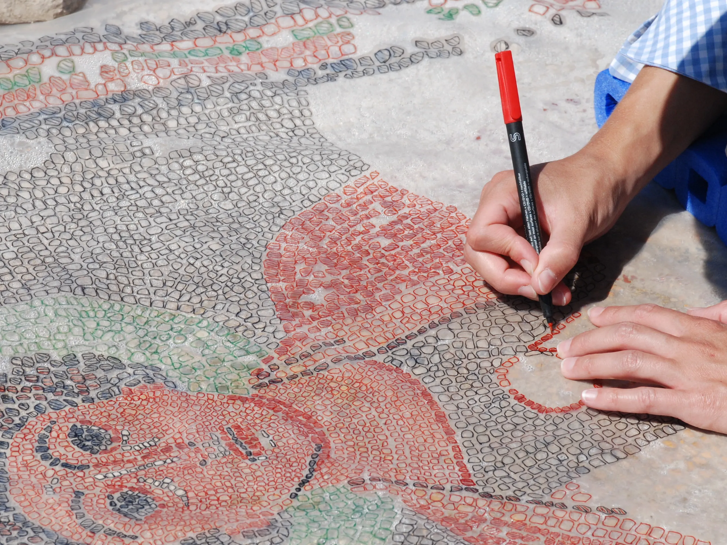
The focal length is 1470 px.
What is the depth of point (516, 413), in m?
0.723
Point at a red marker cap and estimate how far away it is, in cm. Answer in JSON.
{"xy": [508, 87], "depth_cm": 74.8}
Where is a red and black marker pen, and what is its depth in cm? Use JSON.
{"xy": [521, 159], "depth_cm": 74.2}
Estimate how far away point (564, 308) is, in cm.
77.8
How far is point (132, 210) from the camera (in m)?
0.845
